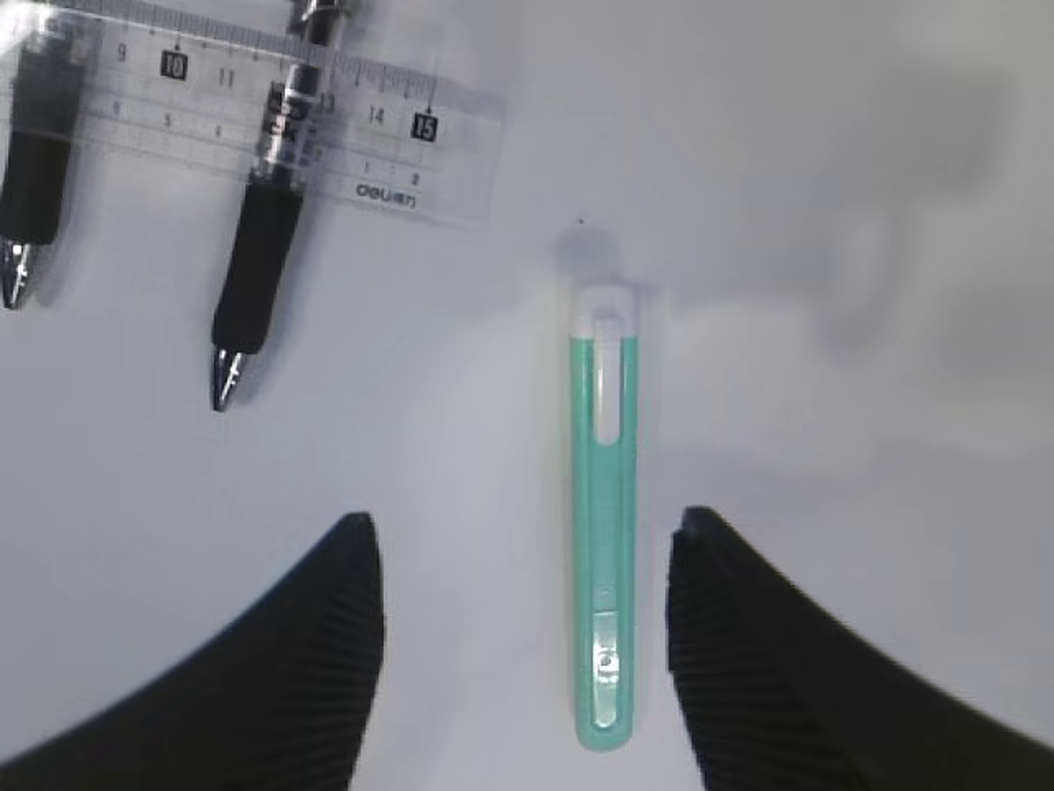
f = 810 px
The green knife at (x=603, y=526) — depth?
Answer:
approx. 196 millimetres
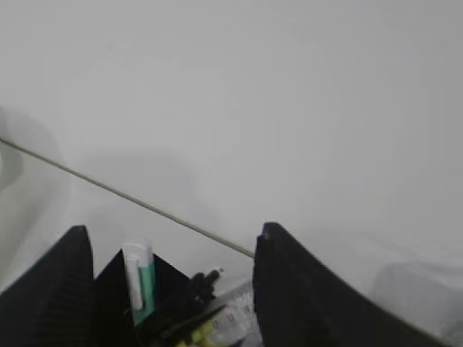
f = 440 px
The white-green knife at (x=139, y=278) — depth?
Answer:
approx. 224 millimetres
